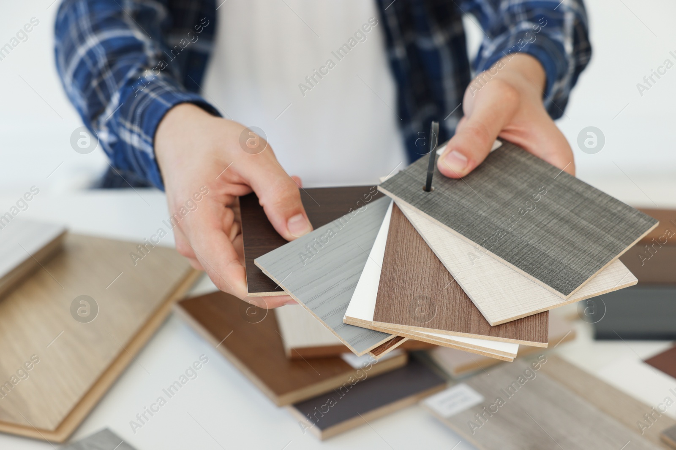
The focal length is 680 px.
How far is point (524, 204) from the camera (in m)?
0.377
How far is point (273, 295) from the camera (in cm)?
35.6
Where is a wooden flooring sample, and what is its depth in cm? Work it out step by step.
Pixel: (527, 216)
Edges: (383, 181), (633, 244)
Span in the image = √((633 - 383)² + (244 - 181)²) = 258 px
Actual span ≈ 14.0 cm
Distance from the camera = focal length × actual span / span in the image = 680 × 14.0 / 258 = 36.9 cm
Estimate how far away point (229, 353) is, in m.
0.444
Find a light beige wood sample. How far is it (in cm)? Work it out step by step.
Pixel: (502, 278)
Edges: (397, 203), (632, 284)
Span in the image = √((632 - 397)² + (284 - 203)²) = 249 px
Actual span ≈ 12.5 cm
Distance from the camera = focal length × actual span / span in the image = 680 × 12.5 / 249 = 34.1 cm
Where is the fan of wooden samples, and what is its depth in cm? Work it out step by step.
Pixel: (450, 255)
Edges: (247, 268), (656, 225)
Span in the image = √((656 - 247)² + (268 - 225)²) = 411 px
Actual span ≈ 21.6 cm
Distance from the camera = focal length × actual span / span in the image = 680 × 21.6 / 411 = 35.7 cm
